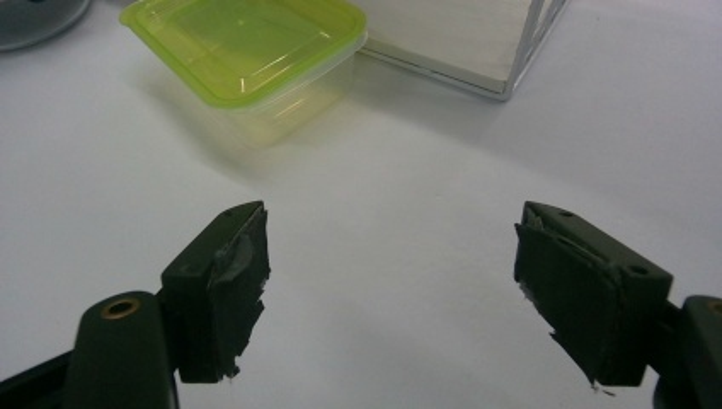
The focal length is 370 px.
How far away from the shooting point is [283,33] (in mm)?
231

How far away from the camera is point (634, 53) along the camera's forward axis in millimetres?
253

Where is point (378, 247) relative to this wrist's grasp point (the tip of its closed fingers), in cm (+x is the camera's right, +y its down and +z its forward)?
(0.1, 1.4, 8.4)

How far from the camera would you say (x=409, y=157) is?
0.737 feet

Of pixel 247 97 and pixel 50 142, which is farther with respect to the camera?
pixel 50 142

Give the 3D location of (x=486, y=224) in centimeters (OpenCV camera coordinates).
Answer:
(6.7, 1.0, 19.7)

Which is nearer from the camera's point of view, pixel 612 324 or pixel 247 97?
pixel 612 324

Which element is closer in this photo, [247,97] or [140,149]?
[247,97]

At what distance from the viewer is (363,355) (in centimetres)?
16.8

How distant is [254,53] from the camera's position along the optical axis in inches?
8.73

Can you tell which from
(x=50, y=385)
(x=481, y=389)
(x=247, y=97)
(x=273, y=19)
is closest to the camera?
(x=50, y=385)

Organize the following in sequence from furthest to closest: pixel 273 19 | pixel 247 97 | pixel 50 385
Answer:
pixel 273 19
pixel 247 97
pixel 50 385

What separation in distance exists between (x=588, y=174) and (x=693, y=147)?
64 mm

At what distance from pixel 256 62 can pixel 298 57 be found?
1.02 inches

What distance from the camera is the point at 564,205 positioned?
19.8 centimetres

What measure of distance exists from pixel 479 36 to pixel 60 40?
0.36 metres

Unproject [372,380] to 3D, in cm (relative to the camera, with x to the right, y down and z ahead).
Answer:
(0.6, 7.7, 16.2)

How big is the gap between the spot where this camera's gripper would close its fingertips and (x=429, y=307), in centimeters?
8.0

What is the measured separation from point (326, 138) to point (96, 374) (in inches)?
7.86

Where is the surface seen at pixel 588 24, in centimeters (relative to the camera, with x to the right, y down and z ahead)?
(17.1, -13.5, 27.3)

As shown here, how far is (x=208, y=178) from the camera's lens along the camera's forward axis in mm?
233

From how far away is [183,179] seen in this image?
9.21 inches

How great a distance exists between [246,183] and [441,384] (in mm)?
155

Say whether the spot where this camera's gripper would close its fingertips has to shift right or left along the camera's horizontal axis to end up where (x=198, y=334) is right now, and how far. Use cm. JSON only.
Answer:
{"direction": "left", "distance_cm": 3.9}

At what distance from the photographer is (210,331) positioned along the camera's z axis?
0.224ft

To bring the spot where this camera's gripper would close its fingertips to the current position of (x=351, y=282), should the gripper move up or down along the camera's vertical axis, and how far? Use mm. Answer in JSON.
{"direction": "down", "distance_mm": 31}

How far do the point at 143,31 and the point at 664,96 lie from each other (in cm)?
33.8
